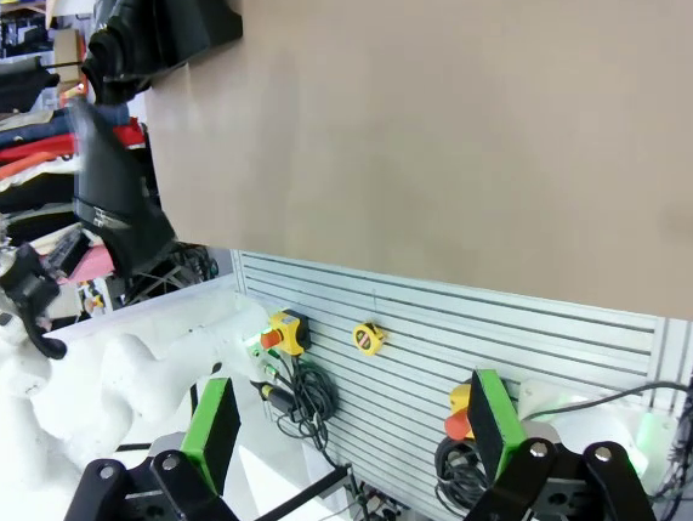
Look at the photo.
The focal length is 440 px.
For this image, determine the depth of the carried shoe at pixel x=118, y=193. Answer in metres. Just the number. 0.499
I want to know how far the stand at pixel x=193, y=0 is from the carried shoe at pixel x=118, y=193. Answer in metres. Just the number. 0.331
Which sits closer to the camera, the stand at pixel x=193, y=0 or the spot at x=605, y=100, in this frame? spot at x=605, y=100
